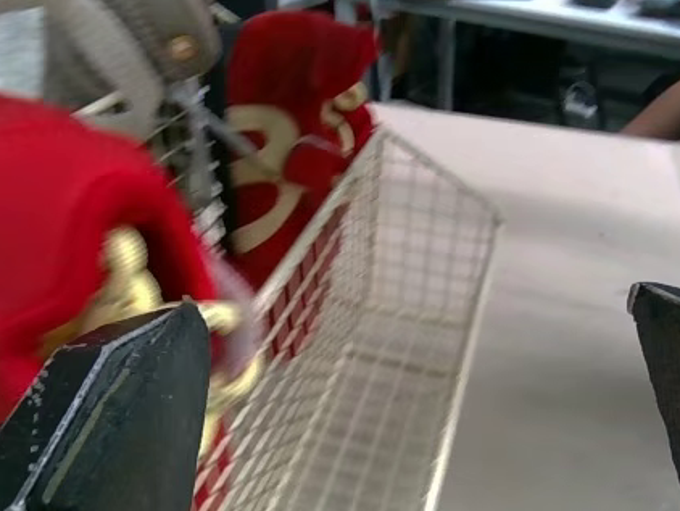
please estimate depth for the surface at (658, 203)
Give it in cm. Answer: That's 57.4 cm.
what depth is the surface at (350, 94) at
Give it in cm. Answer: About 29.6 cm.
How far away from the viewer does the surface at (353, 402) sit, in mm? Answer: I'd say 353 mm.
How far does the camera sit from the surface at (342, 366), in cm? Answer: Somewhere near 37.8 cm.
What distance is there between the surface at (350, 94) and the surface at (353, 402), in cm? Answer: My estimate is 16.6 cm.
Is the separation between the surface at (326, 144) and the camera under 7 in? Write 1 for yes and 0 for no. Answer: 0
